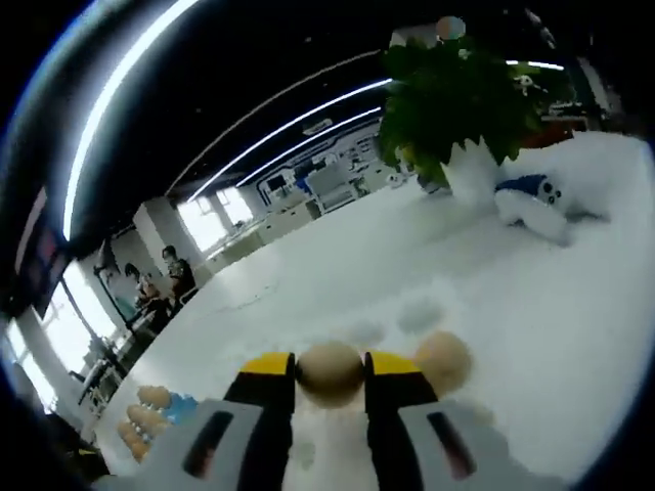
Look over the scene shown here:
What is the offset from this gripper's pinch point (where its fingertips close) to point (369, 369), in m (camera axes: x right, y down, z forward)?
(0.007, 0.000, -0.037)

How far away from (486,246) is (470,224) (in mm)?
81

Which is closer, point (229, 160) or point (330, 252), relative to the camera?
point (330, 252)

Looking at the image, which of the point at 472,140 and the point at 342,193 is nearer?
the point at 472,140

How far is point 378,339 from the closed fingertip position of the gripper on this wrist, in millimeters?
100

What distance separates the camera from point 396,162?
365mm

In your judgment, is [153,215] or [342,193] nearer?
[342,193]

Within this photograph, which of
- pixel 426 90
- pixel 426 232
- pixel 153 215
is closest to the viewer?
pixel 426 90

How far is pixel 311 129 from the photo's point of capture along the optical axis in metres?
5.658

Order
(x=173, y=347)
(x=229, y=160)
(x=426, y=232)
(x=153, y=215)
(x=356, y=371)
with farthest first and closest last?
(x=229, y=160) > (x=153, y=215) > (x=173, y=347) > (x=426, y=232) > (x=356, y=371)

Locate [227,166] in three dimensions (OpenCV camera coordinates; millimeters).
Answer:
(-2662, -2256, 4798)

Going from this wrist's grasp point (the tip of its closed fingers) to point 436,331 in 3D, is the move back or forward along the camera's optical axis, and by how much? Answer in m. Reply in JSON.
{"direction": "forward", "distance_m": 0.050}

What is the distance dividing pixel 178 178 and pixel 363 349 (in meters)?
5.159

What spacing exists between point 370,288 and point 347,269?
0.330ft

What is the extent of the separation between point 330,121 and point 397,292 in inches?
260.99

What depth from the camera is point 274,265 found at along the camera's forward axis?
26.61 inches

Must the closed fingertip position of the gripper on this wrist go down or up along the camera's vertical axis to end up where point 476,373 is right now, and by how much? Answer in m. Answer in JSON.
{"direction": "down", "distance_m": 0.038}

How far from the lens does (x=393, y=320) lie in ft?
0.739

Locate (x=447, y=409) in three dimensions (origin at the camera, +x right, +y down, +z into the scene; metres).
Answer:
(0.041, 0.055, 0.052)

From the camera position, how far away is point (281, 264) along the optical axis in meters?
0.639

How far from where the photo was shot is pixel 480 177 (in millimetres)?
295

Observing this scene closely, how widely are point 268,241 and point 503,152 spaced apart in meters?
2.878

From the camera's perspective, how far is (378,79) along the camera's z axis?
358.5cm

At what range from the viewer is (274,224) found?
275.7 centimetres

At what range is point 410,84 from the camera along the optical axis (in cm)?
24.4

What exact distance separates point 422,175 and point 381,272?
0.196 meters

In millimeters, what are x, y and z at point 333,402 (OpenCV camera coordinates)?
(1, 77, 92)
